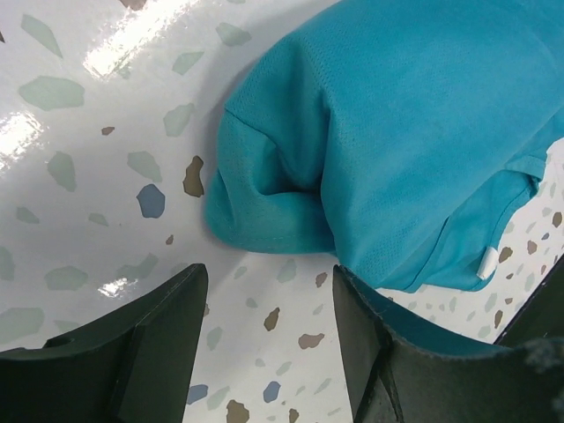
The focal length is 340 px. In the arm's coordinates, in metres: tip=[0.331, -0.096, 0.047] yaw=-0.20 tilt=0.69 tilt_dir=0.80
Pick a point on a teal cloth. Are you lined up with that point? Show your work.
Teal cloth: pixel (384, 140)
Going straight down, the gripper lands at: (253, 255)
Offset right in the picture ≈ 0.045 m
Offset up in the picture ≈ 0.055 m
Picture right, in the arm's axes = (cos(yaw), sin(yaw)) = (cos(-0.20), sin(-0.20)) = (0.980, -0.199)
Picture up, in the arm's axes = (-sin(yaw), cos(yaw)) = (0.199, 0.980)
Move = offset right · picture right + offset up · picture up = 0.045 · (0.980, -0.199) + 0.055 · (0.199, 0.980) = (0.055, 0.045) m
Target = tip + move = (0.331, -0.096) + (0.055, 0.045) = (0.386, -0.051) m
Distance to move = √(0.055² + 0.045²) = 0.071 m
Lined up (within 0.02 m)? 0.071 ≥ 0.02, so no
